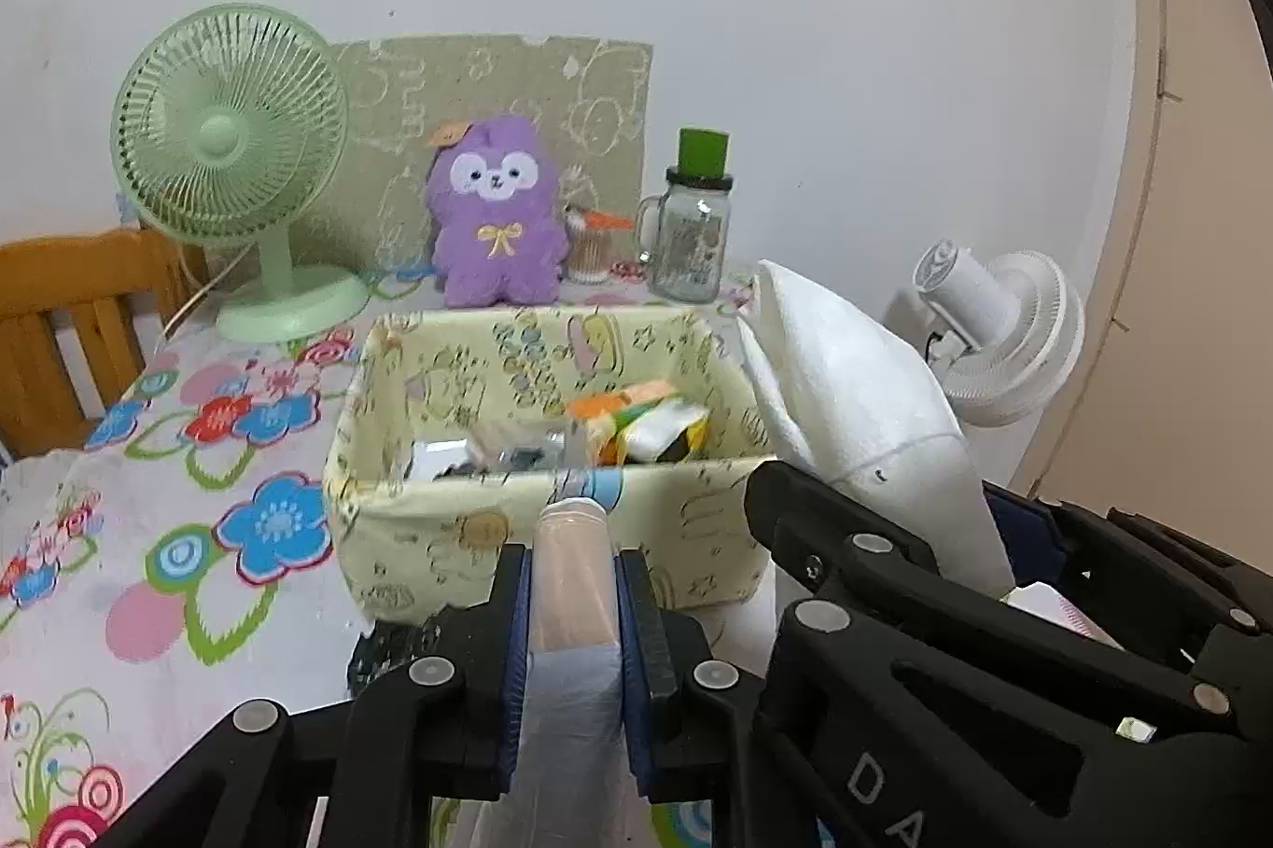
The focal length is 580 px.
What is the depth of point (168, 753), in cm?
18.2
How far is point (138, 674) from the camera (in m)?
0.212
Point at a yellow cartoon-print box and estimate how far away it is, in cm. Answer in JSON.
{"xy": [417, 547], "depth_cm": 21.5}
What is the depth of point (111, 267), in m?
0.548
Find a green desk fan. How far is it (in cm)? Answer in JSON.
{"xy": [230, 118], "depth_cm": 34.9}
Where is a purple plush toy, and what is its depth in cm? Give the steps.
Position in the image: (490, 193)
Endpoints: (436, 218), (555, 206)
Apparent span = √((555 - 436)² + (218 - 206)²) = 120 px
True span ≈ 12.4 cm
Distance from the camera = focal length × true span / apparent span = 580 × 12.4 / 120 = 59.9 cm
